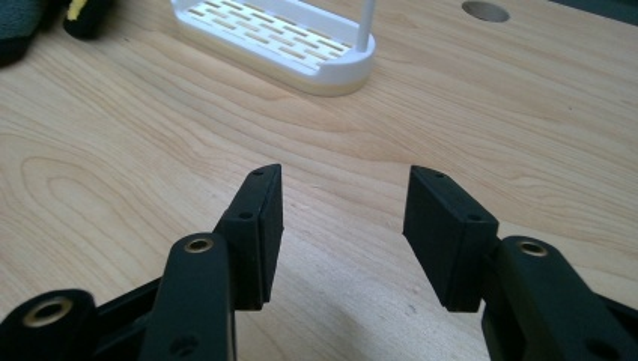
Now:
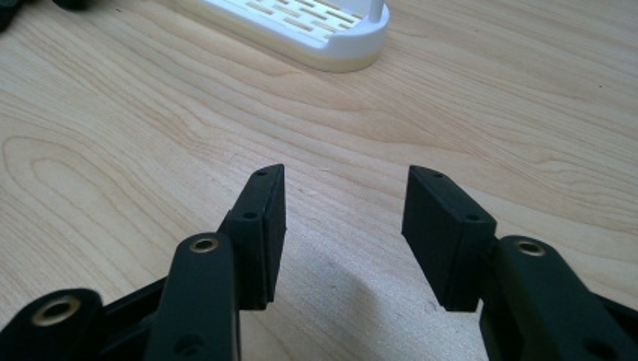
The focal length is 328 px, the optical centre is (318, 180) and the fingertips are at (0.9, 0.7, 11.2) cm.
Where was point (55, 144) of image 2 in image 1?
[69, 164]
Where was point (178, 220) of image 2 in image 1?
[181, 233]
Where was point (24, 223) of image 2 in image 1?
[42, 236]
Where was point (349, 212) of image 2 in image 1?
[338, 225]
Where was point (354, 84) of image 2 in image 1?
[343, 108]
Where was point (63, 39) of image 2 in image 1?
[76, 67]
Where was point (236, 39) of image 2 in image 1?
[235, 66]
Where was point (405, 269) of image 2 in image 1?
[388, 276]
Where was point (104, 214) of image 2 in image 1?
[114, 227]
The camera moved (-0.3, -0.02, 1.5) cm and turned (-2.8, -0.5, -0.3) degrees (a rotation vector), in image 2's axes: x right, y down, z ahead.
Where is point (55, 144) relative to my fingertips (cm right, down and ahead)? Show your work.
Match in image 1: (69, 164)
Lens distortion: small
With the camera's turn undone = (69, 164) rotated by (2.8, 0.5, 0.3) degrees = (73, 147)
Parallax in x = 73 - 55 = 18 px
Pixels from centre = 73 - 318 = -245 px
Depth = (focal length * move right - pixels from centre * move ahead) / parallax = (328 * (-0.3) - (-245) * 1.5) / 18 = (-98.4 - (-367.5)) / 18 = 269.1 / 18 = 15.0 cm
Right of the camera ~ -12.2 cm
Down from the camera ~ -1.7 cm
From the fingertips = (right, down, depth) - fingertips = (-12.2, -1.7, 15.0) - (0.9, 0.7, 11.2) = (-13.1, -2.4, 3.8) cm
Between the fingers? no
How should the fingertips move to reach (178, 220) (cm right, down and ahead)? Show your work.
Match in image 1: (181, 233)
Lens distortion: small
With the camera's turn undone = (181, 233) rotated by (2.8, 0.5, 0.3) degrees = (185, 216)
Parallax in x = 185 - 178 = 7 px, too small to triangulate
Estimated depth ~ 13.6 cm
Right of the camera = (x - centre x) * depth / focal length = (178 - 318) * 13.6 / 328 = -5.8 cm
Down from the camera = (y - centre y) * depth / focal length = (220 - 180) * 13.6 / 328 = 1.7 cm
From the fingertips = (right, down, depth) - fingertips = (-5.8, 1.7, 13.6) - (0.9, 0.7, 11.2) = (-6.7, 1.0, 2.4) cm
Between the fingers? no
